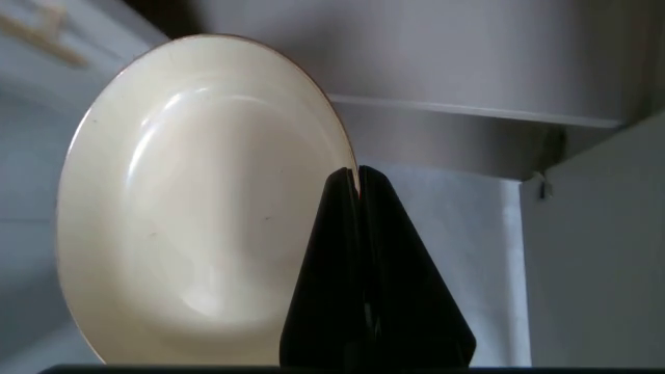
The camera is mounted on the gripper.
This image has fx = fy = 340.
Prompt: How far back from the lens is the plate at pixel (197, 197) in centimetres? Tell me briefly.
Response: Estimated at 16.8 centimetres.

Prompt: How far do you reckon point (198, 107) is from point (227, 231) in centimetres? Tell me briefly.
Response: Looks like 6.2 centimetres.

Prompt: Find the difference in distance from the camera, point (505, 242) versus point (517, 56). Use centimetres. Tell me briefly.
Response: About 33.9 centimetres further away.

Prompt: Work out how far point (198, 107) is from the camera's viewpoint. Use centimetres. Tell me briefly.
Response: About 16.8 centimetres.

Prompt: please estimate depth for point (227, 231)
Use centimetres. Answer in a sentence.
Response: That's 16.4 centimetres.

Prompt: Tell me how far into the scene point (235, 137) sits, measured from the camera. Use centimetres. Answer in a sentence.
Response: That's 16.3 centimetres.

